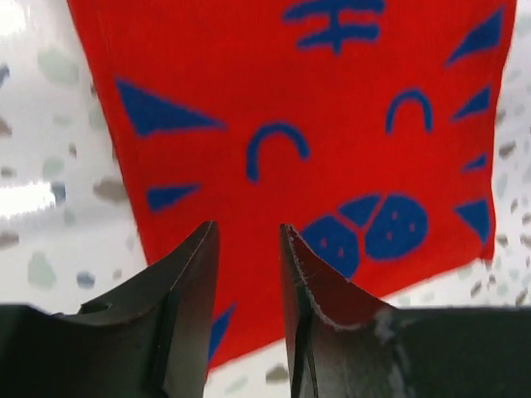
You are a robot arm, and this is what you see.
**Question:** Quick check: fingertips to the towel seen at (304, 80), along the approach axis, how far? Don't use digits.
**Answer:** Ten centimetres

**Question:** Relative to where the hand is now, is the towel left or right?
**Answer:** Right

